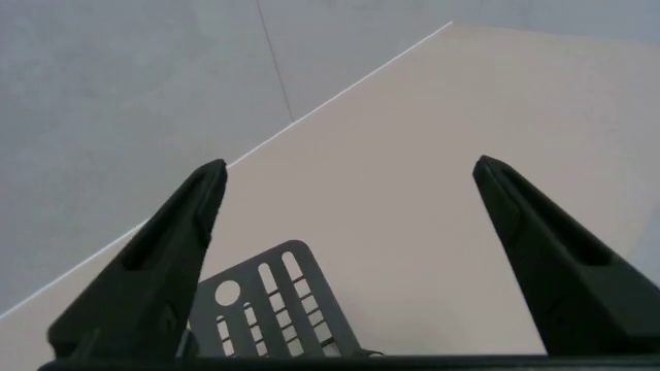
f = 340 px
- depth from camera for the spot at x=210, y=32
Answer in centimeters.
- Approximately 55.0 centimetres.
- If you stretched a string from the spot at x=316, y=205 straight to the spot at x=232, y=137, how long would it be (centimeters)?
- Approximately 22.3 centimetres.
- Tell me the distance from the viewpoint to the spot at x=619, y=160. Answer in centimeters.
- Approximately 53.0 centimetres.
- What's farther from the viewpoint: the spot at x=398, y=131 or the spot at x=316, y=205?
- The spot at x=398, y=131.
